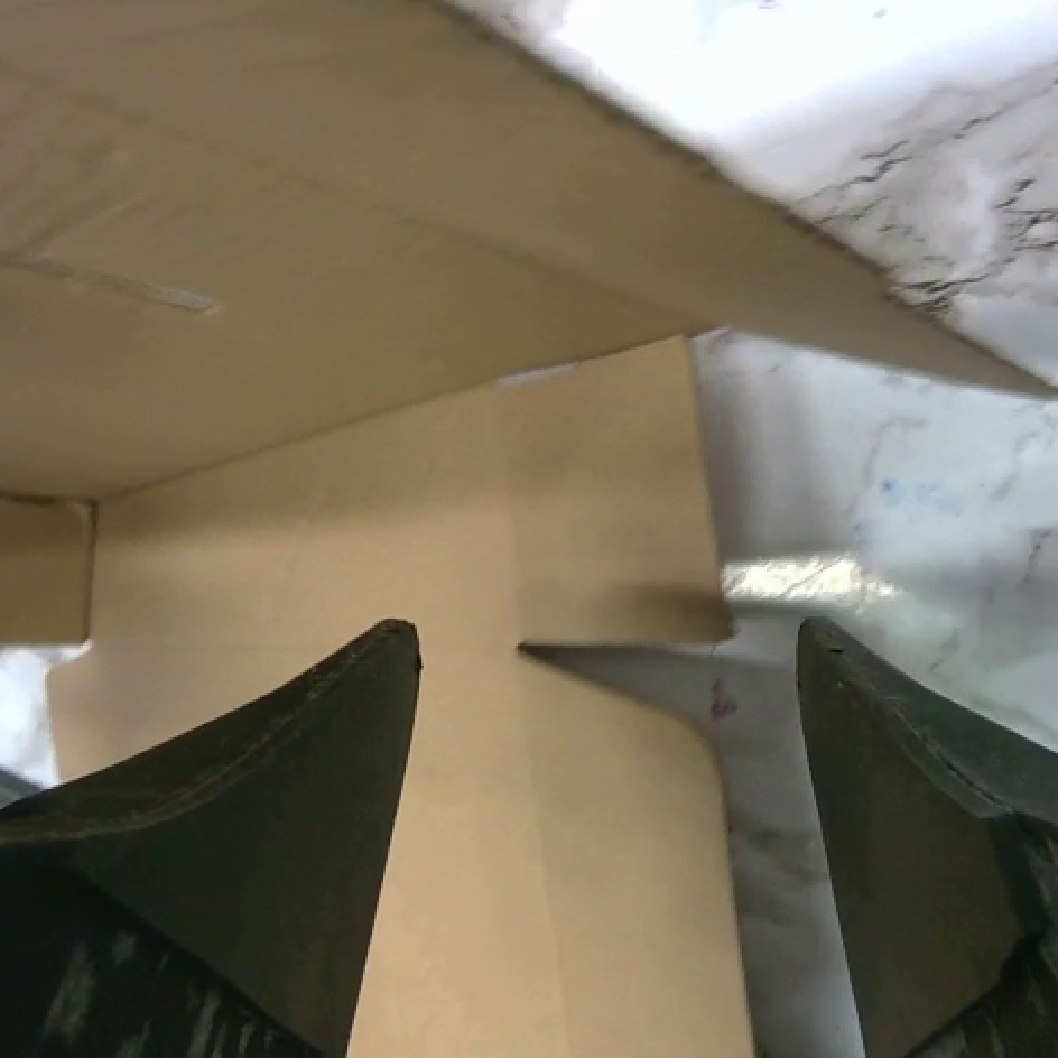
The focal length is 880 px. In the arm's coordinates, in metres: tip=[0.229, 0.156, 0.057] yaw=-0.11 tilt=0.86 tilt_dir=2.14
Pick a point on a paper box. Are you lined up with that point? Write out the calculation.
Paper box: pixel (328, 453)
Where the gripper would land if it went straight down: (707, 590)
Offset right in the image ≈ -0.125 m
Offset up in the image ≈ 0.016 m
Image right, in the arm's axes = (cos(yaw), sin(yaw)) = (cos(-0.11), sin(-0.11)) = (0.994, -0.110)
Image up, in the arm's axes = (-sin(yaw), cos(yaw)) = (0.110, 0.994)
Move = offset right × image right + offset up × image up = -0.125 × (0.994, -0.110) + 0.016 × (0.110, 0.994) = (-0.122, 0.030) m
New position = tip + move = (0.229, 0.156) + (-0.122, 0.030) = (0.107, 0.186) m
Distance to move = √((-0.122)² + 0.030²) = 0.126 m
Lined up (within 0.02 m)? 0.126 ≥ 0.02, so no
